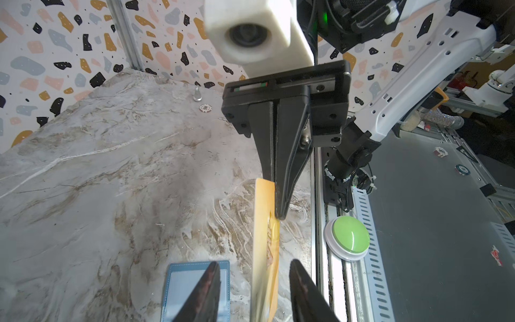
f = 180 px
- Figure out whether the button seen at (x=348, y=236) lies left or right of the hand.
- From what I can see, right.
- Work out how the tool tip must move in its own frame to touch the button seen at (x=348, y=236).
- Go 18.9 cm to the right, 19.3 cm down and 20.4 cm forward.
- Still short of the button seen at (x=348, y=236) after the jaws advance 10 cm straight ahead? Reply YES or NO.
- YES
